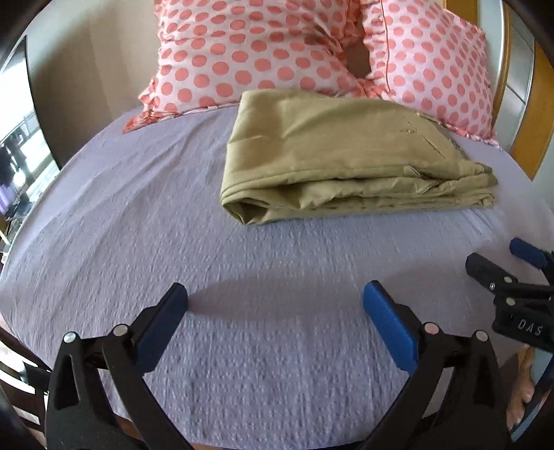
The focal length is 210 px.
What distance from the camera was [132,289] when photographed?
0.116 m

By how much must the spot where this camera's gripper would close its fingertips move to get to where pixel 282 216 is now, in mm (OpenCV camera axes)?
(5, -42, 18)

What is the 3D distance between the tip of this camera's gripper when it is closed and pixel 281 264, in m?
0.012

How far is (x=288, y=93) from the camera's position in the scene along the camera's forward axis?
0.268m

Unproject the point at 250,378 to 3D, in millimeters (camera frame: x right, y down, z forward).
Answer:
(-13, 77, 86)

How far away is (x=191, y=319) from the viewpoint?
107mm

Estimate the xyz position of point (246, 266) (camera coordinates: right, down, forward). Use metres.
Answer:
(-0.019, 0.025, 0.131)

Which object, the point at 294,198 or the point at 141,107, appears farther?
the point at 141,107

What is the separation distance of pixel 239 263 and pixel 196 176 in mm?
109

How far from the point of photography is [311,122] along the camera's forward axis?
226mm

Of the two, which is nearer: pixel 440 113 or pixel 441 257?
pixel 441 257

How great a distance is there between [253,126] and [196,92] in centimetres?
19.5

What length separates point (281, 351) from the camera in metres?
0.096

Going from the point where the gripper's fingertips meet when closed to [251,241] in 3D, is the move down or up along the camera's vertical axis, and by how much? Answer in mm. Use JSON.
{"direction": "up", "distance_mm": 24}

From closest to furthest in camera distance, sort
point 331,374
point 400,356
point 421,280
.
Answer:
point 400,356 < point 331,374 < point 421,280

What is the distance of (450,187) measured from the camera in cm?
14.5

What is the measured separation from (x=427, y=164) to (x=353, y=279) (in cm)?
12.2

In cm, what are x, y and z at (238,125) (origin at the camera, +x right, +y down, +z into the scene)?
(-4.2, -11.2, 21.3)

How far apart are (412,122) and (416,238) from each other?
8.77 inches

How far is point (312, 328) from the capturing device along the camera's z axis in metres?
0.104

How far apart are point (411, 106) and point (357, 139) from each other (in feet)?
0.899

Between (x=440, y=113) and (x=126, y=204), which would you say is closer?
(x=126, y=204)

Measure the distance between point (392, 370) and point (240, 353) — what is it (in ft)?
0.275

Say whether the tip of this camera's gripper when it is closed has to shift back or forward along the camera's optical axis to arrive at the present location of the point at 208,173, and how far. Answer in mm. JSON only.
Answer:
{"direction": "forward", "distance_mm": 64}

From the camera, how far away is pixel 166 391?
0.077m

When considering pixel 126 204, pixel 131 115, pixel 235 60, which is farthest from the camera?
pixel 131 115

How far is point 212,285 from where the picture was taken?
122 millimetres
